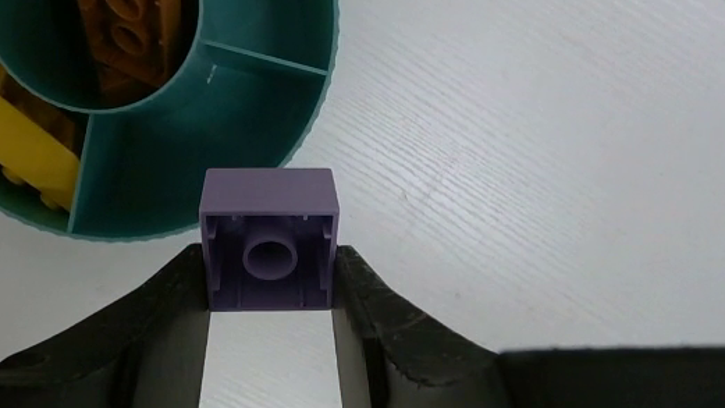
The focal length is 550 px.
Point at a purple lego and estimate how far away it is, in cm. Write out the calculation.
Location: (269, 220)
Opposite edges: (269, 169), (269, 309)
Size in pixels = 309 - 169 = 140 px
Physical size ~ 3.7 cm
Distance = focal length * physical size / size in pixels = 550 * 3.7 / 140 = 14.5 cm
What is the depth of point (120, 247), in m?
0.281
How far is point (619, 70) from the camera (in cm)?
29.4
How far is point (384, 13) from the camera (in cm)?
27.6
